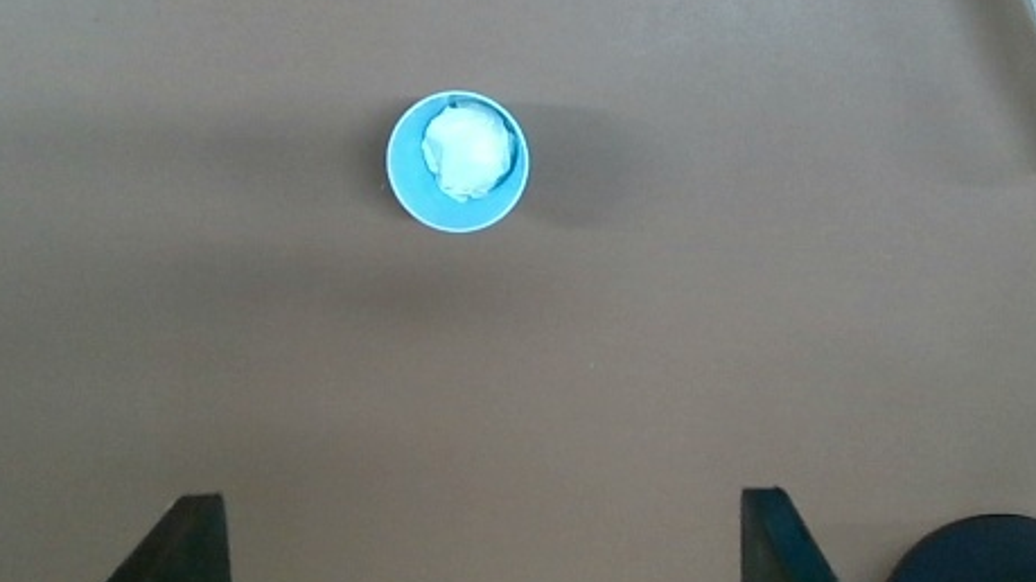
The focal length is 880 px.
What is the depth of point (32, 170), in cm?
55.5
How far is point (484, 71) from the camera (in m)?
0.541
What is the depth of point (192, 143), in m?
0.551
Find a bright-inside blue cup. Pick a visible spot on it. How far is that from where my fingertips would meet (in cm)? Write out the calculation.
Where the fingertips would meet: pixel (487, 502), depth ≈ 16.4 cm
Bright-inside blue cup: pixel (441, 213), depth ≈ 52.0 cm
Ahead = object depth - fingertip depth = 52.0 - 16.4 = 35.6 cm
Right of the fingertips ≈ -5.1 cm
Down from the fingertips ≈ -4.2 cm
Total distance = sqrt(ahead^2 + right^2 + down^2) = sqrt(35.6^2 + (-5.1)^2 + (-4.2)^2) = 36.2 cm
